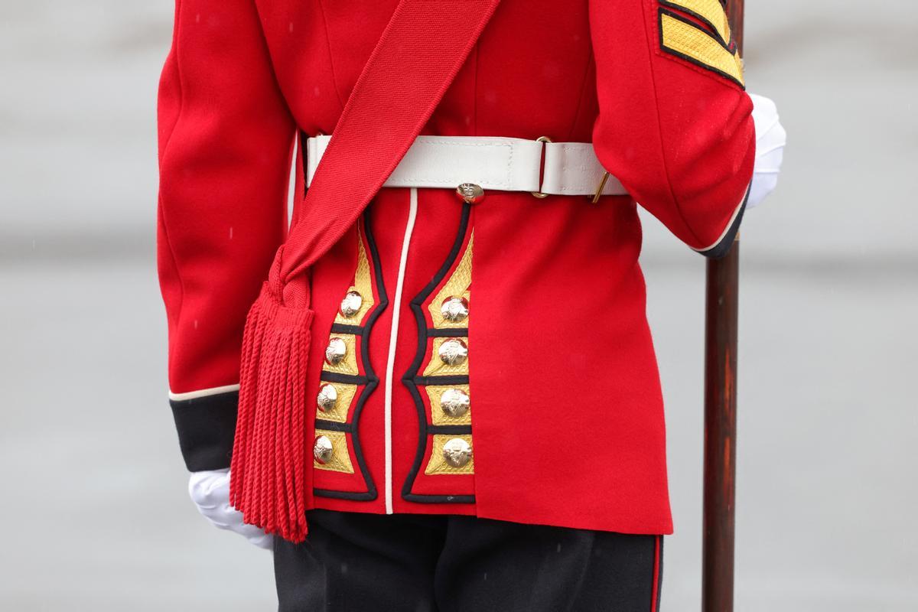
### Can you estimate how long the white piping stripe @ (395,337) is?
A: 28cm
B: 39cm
A

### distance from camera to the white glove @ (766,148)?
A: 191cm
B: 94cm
A

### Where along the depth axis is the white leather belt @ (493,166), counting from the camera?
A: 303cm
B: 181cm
B

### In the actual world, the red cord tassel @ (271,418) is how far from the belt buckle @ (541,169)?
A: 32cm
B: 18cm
A

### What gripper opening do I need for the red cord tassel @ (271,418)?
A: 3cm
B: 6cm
B

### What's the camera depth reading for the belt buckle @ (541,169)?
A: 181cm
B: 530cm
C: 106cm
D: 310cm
A

